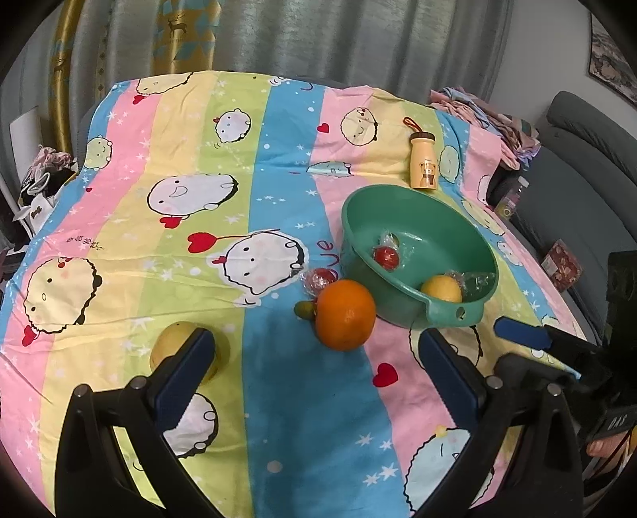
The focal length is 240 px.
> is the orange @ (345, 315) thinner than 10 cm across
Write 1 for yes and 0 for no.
1
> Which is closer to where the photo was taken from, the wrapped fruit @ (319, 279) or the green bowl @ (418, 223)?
The wrapped fruit is closer.
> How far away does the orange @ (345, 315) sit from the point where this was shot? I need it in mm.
About 196 mm from the camera.
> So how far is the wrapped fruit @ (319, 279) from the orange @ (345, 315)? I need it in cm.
Just about 6.6 cm.
